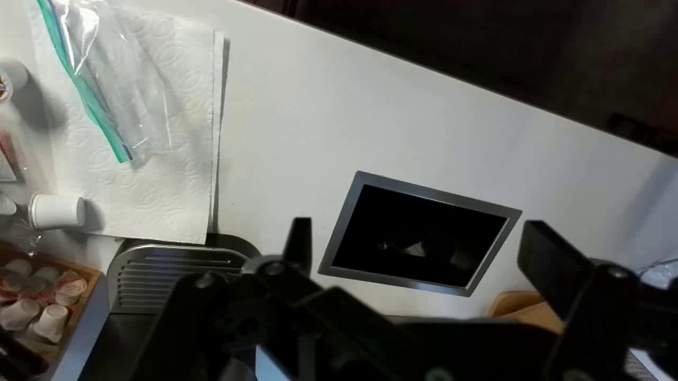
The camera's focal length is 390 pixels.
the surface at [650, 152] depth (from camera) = 59.5 centimetres
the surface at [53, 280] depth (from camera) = 51.2 centimetres
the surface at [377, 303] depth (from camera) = 66.8 centimetres
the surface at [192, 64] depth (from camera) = 43.3 centimetres
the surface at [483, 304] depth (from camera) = 71.3 centimetres
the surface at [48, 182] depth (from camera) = 47.2 centimetres
